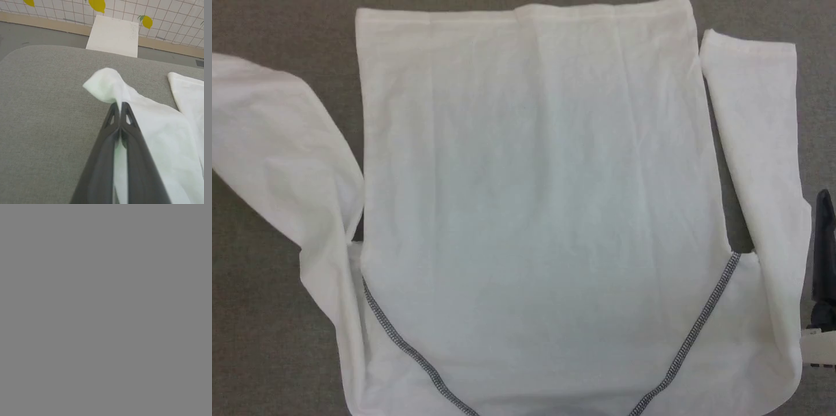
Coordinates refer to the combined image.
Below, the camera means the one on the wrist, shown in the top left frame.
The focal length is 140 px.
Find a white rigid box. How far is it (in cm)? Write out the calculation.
Location: (113, 35)
Opposite edges: (91, 31), (138, 40)
Size in pixels = √((138 − 91)² + (40 − 31)²) = 48 px
Actual size ≈ 22.1 cm
Depth = focal length × actual size ÷ size in pixels = 140 × 22.1 ÷ 48 = 64.5 cm
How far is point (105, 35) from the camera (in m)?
0.642
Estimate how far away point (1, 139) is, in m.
0.193
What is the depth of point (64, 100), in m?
0.230
